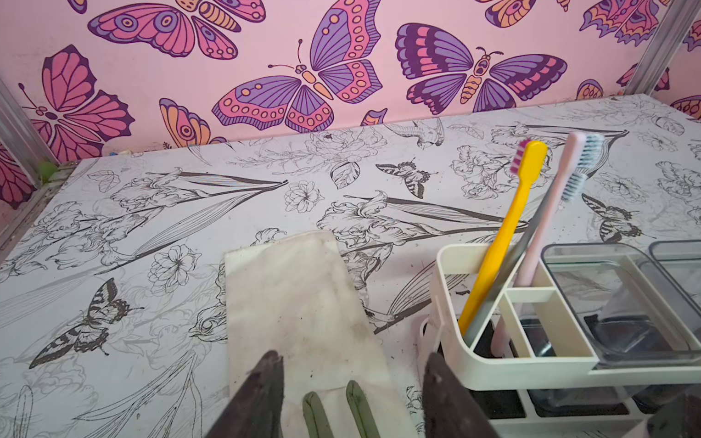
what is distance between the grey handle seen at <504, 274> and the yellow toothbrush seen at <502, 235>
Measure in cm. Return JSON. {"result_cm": 2.5}
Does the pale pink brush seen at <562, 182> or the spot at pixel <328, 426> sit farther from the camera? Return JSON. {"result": "spot at pixel <328, 426>"}
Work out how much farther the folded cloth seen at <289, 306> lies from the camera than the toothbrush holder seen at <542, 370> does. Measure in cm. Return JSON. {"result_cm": 14.1}
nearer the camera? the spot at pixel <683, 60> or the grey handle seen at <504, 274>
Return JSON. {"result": "grey handle seen at <504, 274>"}
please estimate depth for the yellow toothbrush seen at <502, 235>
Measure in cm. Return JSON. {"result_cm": 21.1}
